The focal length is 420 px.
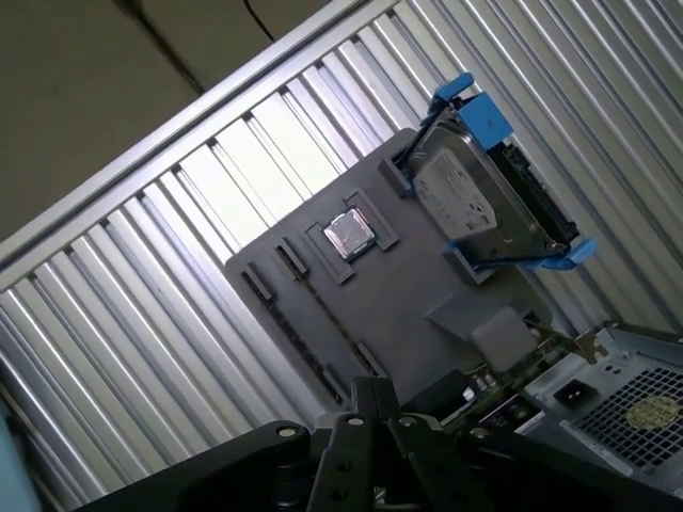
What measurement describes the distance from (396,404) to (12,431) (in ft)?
1.227

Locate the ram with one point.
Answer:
(523,364)

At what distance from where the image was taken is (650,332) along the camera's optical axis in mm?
321

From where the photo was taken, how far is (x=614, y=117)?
1.240 feet

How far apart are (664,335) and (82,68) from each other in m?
0.804

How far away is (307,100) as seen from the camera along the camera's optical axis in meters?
0.374

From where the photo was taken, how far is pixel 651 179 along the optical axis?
1.240 ft

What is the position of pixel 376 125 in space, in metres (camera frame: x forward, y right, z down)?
(0.374, 0.030, -0.120)

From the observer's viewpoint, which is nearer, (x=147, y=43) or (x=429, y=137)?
(x=429, y=137)

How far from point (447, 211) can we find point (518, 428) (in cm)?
17.5

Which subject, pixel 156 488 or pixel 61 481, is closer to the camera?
pixel 156 488

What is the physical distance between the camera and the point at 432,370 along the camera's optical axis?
0.367 meters

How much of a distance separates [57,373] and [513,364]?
37.4 centimetres

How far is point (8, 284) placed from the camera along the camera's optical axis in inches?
14.46

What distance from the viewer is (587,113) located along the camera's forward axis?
0.378 meters

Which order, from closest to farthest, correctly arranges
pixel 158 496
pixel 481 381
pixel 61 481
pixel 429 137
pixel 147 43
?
pixel 158 496, pixel 429 137, pixel 481 381, pixel 61 481, pixel 147 43

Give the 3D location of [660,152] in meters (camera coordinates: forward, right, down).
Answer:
(0.378, 0.289, -0.098)

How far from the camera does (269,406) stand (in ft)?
1.211
